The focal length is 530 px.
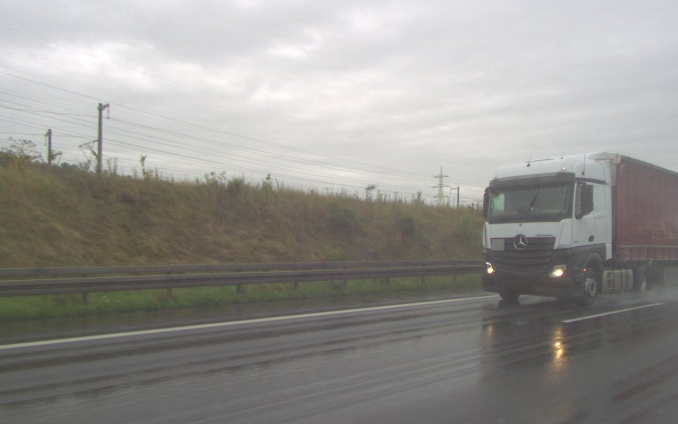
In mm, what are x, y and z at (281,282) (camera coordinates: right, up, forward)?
(-1768, -2063, 15788)

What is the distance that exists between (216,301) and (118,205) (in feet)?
24.2

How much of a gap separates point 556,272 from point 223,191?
13.9m

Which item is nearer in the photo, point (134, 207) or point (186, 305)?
point (186, 305)

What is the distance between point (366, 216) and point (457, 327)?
1771 centimetres

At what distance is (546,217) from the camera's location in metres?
13.5

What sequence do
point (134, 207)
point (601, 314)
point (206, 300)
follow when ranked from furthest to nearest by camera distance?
point (134, 207) > point (206, 300) > point (601, 314)

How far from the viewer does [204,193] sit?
21836 mm

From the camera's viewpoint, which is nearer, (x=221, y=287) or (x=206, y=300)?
(x=206, y=300)

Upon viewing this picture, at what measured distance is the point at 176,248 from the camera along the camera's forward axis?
17060mm

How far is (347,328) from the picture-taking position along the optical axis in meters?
9.09

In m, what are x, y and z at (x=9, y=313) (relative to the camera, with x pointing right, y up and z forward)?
(-6.33, -1.87, 9.68)

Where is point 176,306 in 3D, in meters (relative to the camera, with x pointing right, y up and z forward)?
(-3.77, -2.12, 11.94)

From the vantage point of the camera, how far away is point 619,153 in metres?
15.0

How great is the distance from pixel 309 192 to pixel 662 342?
20043 mm

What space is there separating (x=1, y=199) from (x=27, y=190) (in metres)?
1.25

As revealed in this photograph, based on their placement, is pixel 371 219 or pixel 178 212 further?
pixel 371 219

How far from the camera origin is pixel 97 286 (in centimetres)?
1107

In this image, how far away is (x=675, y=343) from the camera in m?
8.24

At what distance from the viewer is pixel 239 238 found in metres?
19.3

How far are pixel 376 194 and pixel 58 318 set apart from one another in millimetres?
22217

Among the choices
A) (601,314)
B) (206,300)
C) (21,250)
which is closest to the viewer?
(601,314)

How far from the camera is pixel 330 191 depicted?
29153 mm
